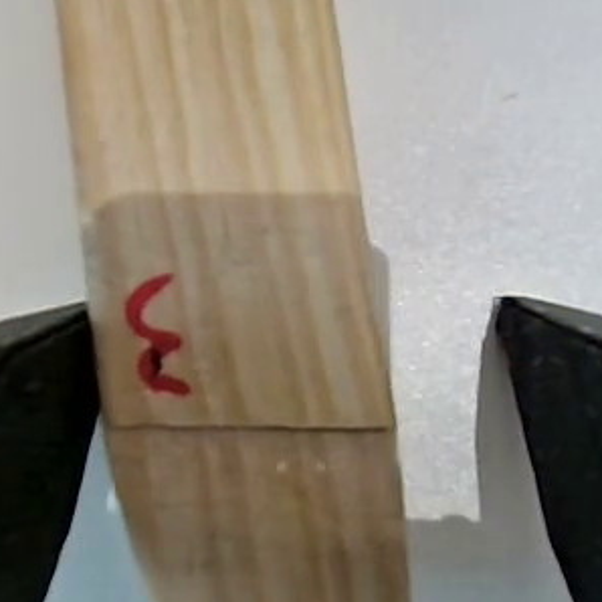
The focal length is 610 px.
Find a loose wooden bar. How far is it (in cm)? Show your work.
Location: (221, 158)
Opposite edges: (81, 216), (358, 184)
Size in pixels = √((358 - 81)² + (216 - 184)²) = 279 px
Physical size ≈ 3.9 cm
Distance = focal length · physical size / size in pixels = 610 · 3.9 / 279 = 8.5 cm
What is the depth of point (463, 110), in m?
0.106
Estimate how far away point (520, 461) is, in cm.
10.0
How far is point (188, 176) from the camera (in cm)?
8.4
